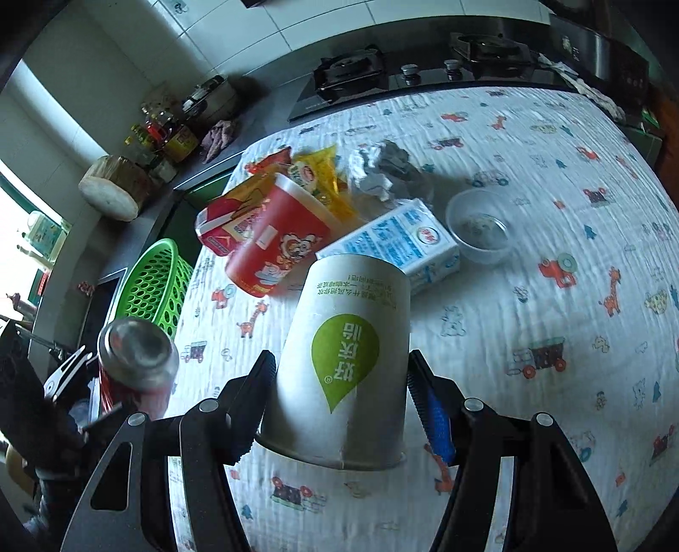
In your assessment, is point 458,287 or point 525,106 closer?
point 458,287

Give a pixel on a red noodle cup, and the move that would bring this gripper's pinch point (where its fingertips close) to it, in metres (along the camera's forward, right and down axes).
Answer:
(279, 238), offset (0.108, -0.057, -0.083)

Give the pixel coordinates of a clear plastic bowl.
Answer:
[479,229]

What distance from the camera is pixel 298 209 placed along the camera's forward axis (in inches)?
9.05

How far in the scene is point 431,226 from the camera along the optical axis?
19.8 centimetres

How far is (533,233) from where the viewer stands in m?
0.198

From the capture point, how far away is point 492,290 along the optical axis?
19.7 centimetres

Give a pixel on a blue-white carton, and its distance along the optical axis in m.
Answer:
(399, 241), 0.205 m

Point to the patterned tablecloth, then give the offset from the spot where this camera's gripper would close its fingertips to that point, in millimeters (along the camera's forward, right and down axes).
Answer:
(551,297), offset (41, 182, -29)

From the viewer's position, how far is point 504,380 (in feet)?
0.536

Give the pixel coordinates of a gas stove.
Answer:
(407,63)

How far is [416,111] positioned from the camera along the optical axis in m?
0.351

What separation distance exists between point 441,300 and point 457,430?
0.158m

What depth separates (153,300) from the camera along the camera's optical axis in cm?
54.2

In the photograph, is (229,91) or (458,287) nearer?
(458,287)

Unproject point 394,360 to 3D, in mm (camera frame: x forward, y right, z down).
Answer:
(95, 21, 27)

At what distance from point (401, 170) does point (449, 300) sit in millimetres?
129

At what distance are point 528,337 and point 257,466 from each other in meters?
0.272

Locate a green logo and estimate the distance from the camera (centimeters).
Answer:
(343, 360), 8.7 centimeters

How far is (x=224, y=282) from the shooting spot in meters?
0.332

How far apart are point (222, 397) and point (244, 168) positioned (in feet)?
1.636

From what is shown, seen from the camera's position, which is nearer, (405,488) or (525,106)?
(405,488)

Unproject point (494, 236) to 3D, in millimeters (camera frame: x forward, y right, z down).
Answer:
(215, 149, -50)
